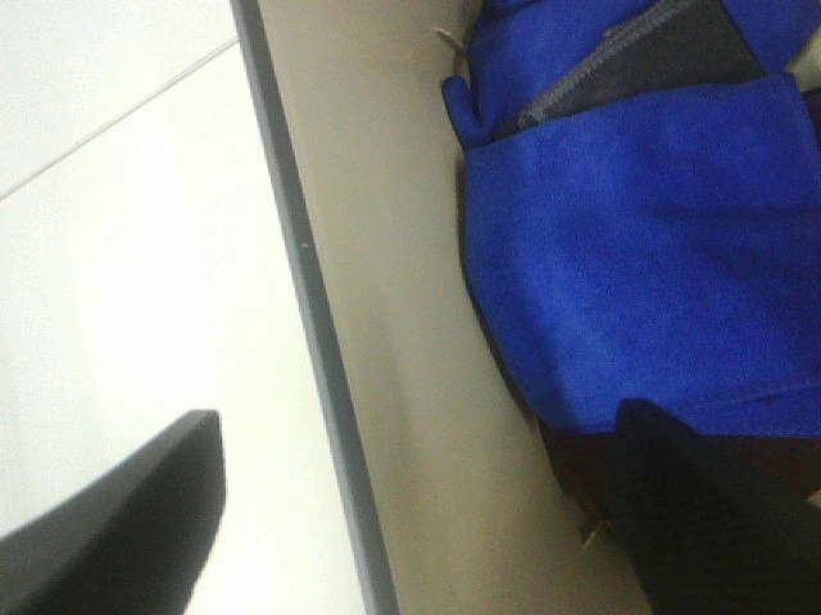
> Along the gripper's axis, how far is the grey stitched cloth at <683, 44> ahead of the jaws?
23.1 centimetres
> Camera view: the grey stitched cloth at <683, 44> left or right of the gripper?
Right
